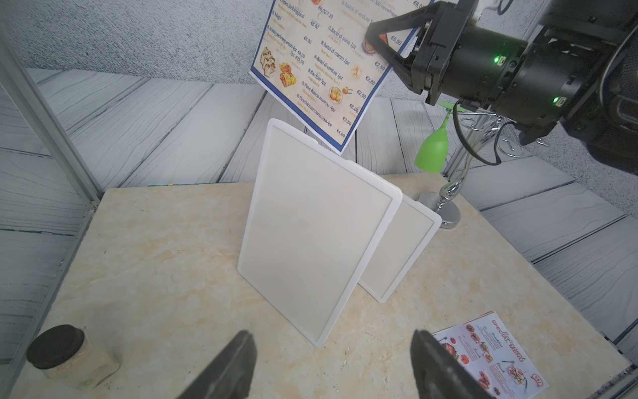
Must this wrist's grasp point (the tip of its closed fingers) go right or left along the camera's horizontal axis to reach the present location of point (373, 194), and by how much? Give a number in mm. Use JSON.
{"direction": "right", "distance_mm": 58}

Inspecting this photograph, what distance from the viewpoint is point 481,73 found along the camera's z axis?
192 millimetres

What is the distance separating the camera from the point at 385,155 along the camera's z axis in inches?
31.05

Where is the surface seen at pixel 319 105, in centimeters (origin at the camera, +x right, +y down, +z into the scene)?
(-0.9, -12.9, 28.9)

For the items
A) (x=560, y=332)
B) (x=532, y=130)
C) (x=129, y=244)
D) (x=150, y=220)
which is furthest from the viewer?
(x=560, y=332)

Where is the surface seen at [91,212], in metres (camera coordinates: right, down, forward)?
(-0.513, 0.003, 0.484)

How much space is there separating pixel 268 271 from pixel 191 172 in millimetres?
364

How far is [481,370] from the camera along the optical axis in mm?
425

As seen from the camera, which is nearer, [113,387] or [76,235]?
[113,387]

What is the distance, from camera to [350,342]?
412mm

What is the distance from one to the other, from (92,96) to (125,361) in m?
0.453

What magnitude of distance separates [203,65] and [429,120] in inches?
26.85

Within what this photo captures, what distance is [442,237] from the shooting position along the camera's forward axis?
0.658m

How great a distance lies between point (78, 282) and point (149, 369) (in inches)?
7.84

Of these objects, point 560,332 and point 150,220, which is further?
point 560,332

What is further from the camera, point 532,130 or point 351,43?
point 351,43

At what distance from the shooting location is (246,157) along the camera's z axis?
613mm

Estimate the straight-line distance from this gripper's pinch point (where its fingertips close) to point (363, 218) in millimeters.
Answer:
206

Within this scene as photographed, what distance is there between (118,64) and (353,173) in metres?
0.499

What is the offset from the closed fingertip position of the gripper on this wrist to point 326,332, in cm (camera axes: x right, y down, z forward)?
(0.0, 13.6, 27.4)

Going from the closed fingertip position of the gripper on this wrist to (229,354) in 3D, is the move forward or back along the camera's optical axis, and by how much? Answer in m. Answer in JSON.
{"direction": "back", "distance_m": 0.018}

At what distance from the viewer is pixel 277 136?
1.060 feet

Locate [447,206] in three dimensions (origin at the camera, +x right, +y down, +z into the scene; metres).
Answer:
(0.395, -0.014, 0.728)

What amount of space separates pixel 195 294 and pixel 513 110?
506mm

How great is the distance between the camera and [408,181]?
0.823 metres

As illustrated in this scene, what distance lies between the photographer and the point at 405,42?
225 millimetres

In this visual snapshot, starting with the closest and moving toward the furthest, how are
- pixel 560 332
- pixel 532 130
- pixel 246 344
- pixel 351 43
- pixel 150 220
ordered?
pixel 246 344 < pixel 532 130 < pixel 351 43 < pixel 150 220 < pixel 560 332
